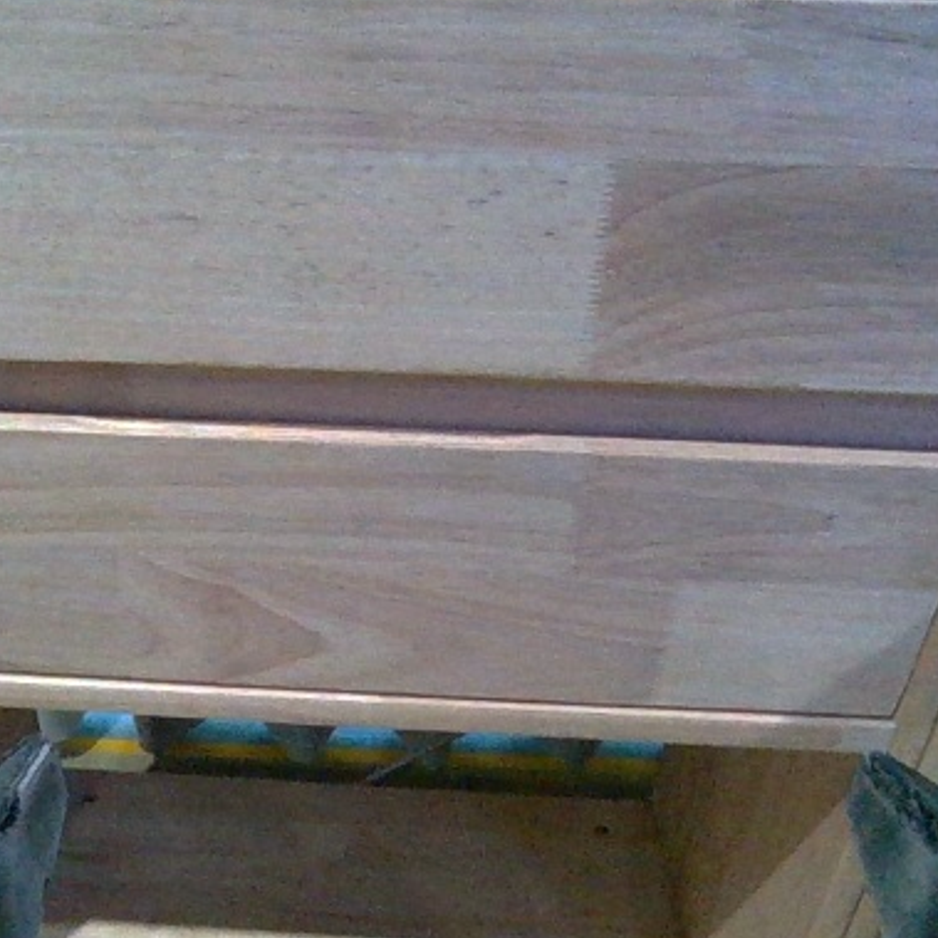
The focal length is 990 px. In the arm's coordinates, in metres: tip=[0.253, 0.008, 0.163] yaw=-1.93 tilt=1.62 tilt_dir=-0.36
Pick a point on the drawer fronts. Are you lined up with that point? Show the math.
Drawer fronts: pixel (320, 563)
Going straight down, the gripper lands: below the image
Gap right in the image ≈ -0.024 m
Gap up in the image ≈ 0.297 m
Image right, in the arm's axes = (cos(yaw), sin(yaw)) = (cos(-1.93), sin(-1.93)) = (-0.352, -0.936)
Image up, in the arm's axes = (-sin(yaw), cos(yaw)) = (0.936, -0.352)
Move = gap right × image right + gap up × image up = -0.024 × (-0.352, -0.936) + 0.297 × (0.936, -0.352) = (0.286, -0.082) m
New position = tip + move = (0.253, 0.008) + (0.286, -0.082) = (0.539, -0.074) m
Distance to move = √(0.286² + (-0.082)²) = 0.298 m
Lined up (within 0.02 m)? 0.298 ≥ 0.02, so no
